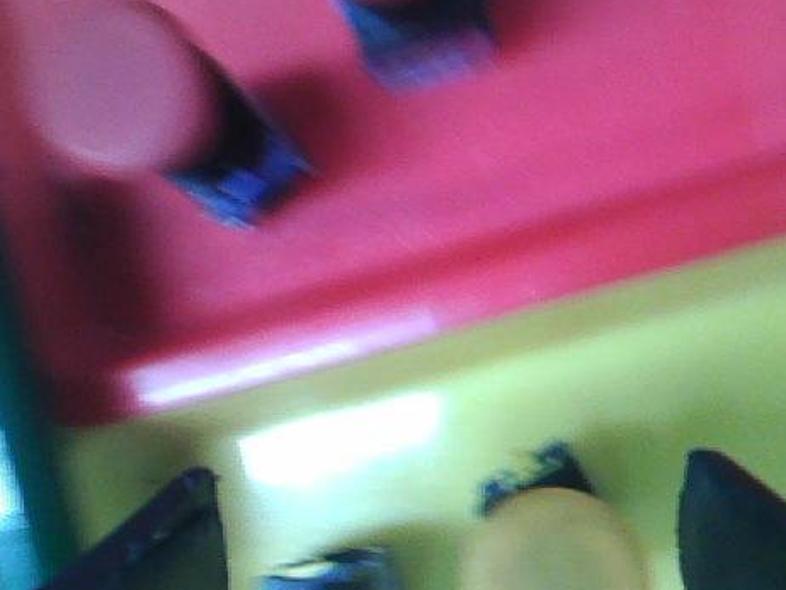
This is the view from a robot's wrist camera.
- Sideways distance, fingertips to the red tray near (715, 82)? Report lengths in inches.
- 2.9 inches to the right
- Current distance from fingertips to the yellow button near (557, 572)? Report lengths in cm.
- 6.0 centimeters
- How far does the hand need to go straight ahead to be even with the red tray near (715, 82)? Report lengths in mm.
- 148 millimeters
